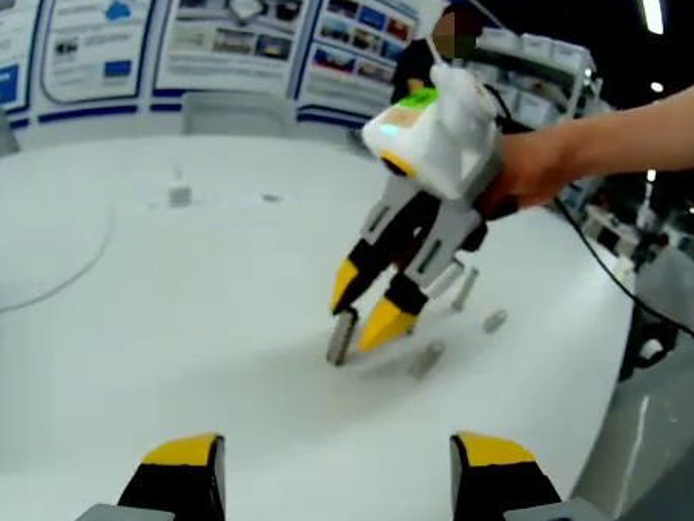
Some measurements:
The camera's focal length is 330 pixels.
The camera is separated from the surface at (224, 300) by 0.303 m.
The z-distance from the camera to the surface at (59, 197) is 0.389 m.
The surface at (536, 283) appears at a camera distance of 0.567 m.
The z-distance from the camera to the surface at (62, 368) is 0.173 m.
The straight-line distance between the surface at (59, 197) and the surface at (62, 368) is 0.396 m.
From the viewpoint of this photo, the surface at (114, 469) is 0.132 m away.
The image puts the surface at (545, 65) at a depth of 1.780 m.
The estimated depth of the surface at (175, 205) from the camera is 0.432 m.
